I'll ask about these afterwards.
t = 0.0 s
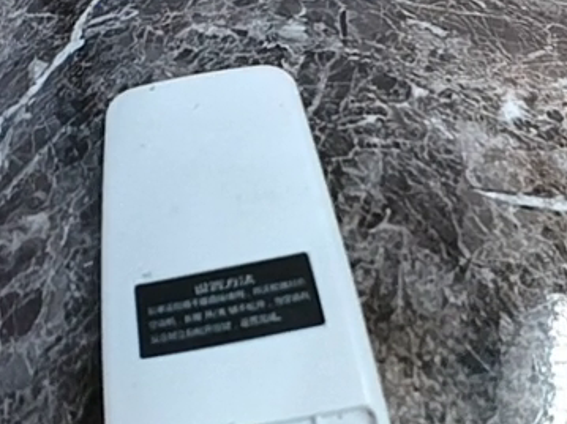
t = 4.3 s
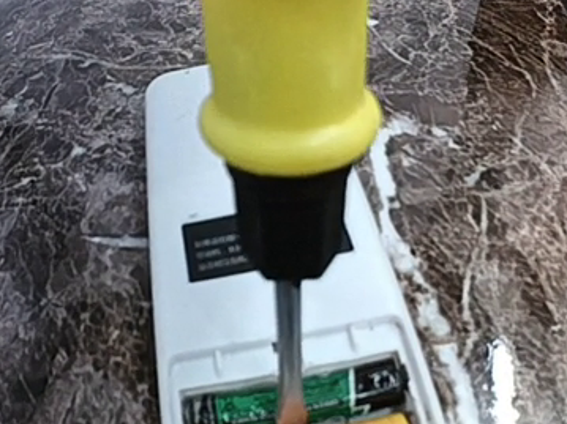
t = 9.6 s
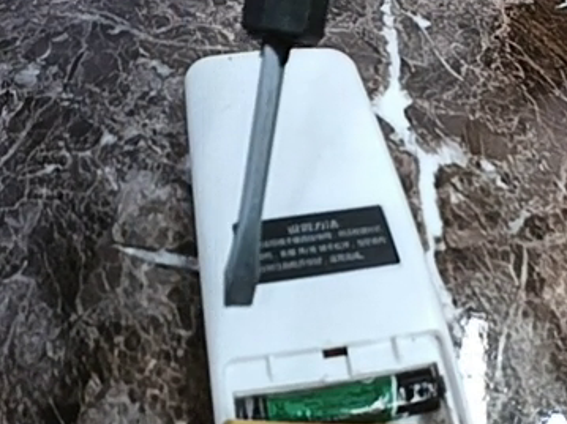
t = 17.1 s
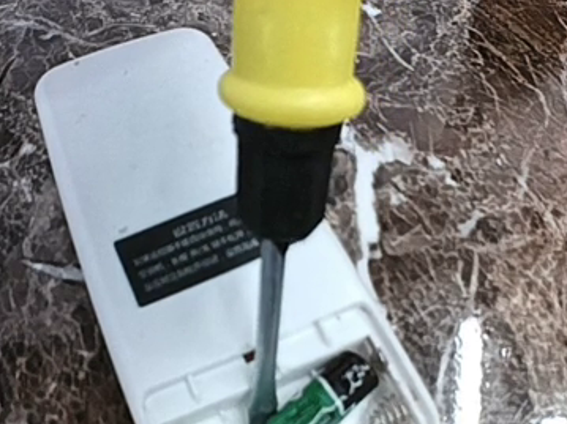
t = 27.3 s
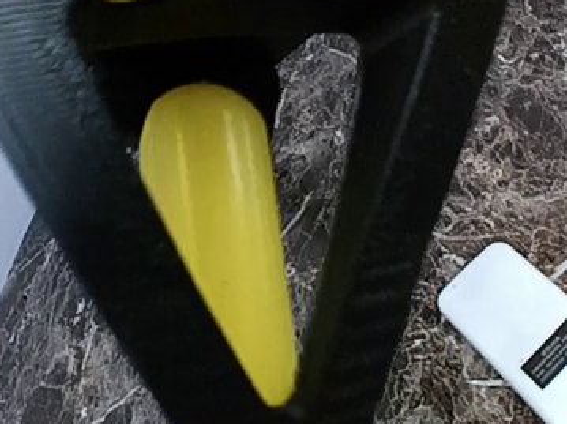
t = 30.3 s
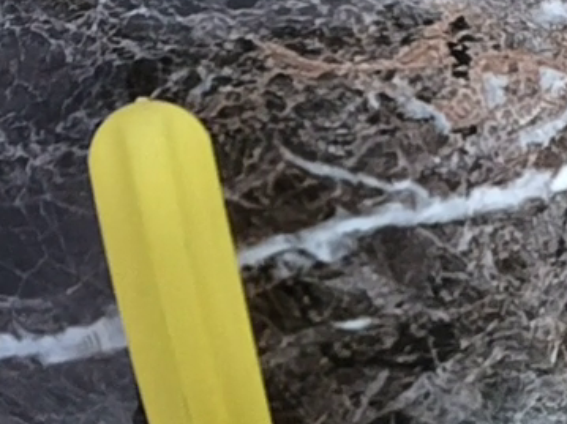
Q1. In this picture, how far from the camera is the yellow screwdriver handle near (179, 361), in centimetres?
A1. 7.4

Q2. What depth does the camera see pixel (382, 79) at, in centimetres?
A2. 9.2

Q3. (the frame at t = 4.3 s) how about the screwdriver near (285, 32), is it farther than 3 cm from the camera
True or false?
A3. True.

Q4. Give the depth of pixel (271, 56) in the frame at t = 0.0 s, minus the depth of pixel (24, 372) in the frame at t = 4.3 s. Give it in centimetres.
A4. 5.9

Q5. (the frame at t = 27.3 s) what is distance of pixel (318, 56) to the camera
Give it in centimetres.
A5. 49.1

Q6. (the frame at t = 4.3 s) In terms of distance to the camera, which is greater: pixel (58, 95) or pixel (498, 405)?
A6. pixel (58, 95)

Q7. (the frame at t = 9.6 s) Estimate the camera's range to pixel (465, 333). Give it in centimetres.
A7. 13.3

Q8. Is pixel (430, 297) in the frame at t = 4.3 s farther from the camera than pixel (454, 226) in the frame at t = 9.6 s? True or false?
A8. False.

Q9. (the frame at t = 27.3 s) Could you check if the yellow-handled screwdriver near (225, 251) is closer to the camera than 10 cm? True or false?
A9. True.

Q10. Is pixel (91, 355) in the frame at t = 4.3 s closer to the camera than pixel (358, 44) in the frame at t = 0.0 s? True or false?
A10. True.

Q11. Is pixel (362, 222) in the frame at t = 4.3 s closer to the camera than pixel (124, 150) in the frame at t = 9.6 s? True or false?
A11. True.

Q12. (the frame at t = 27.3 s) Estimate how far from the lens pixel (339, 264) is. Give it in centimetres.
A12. 6.2

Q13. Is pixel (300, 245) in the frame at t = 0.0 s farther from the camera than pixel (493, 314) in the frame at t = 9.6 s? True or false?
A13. False.

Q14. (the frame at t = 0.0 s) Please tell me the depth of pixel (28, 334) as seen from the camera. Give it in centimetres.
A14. 12.3

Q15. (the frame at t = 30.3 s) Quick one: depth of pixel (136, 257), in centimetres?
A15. 7.5

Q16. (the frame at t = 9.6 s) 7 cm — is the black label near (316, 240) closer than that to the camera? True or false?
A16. False.

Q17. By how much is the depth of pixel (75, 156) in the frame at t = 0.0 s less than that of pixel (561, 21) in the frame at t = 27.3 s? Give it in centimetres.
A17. 21.0

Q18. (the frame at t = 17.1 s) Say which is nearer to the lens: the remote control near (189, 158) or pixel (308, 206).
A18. pixel (308, 206)

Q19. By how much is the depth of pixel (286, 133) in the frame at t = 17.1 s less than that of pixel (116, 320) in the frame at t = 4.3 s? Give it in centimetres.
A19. 6.4

